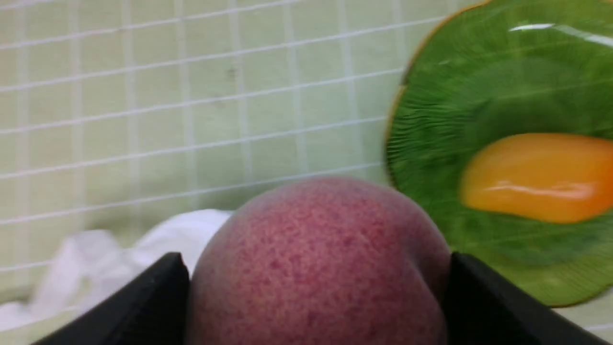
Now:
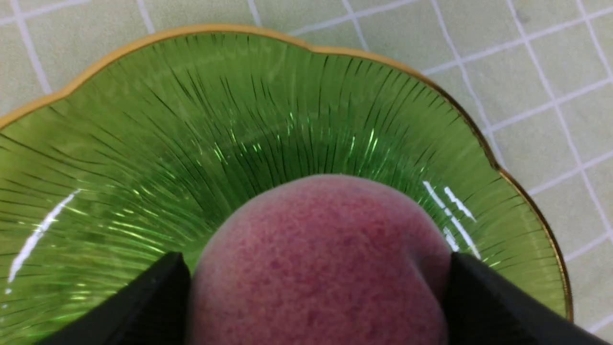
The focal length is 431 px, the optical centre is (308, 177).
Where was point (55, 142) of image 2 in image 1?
[492, 21]
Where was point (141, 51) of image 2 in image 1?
out of view
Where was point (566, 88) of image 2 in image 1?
out of view
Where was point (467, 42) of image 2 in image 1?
out of view
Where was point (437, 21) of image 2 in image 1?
out of view
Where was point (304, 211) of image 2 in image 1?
moved
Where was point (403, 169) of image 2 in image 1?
out of view
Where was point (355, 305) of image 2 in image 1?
moved
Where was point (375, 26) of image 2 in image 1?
out of view
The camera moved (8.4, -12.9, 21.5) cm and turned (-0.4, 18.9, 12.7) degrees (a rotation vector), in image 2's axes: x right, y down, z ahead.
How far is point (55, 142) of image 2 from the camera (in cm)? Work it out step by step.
Match in image 1: (492, 21)
Lens distortion: small
With the camera's turn undone = (492, 21) rotated by (0.4, -18.9, -12.7) degrees = (306, 9)
Parallax in x = 306 - 55 = 251 px
Pixels from centre = 306 - 308 = -2 px
Depth = (focal length · move right - pixels from centre · move ahead) / parallax = (431 · 8.4 - (-2) · 21.5) / 251 = (3620.4 - (-43)) / 251 = 3663.4 / 251 = 14.6 cm
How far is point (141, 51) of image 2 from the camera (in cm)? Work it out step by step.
Match in image 1: out of view, so can't triangulate
Estimated depth ≈ 15.8 cm
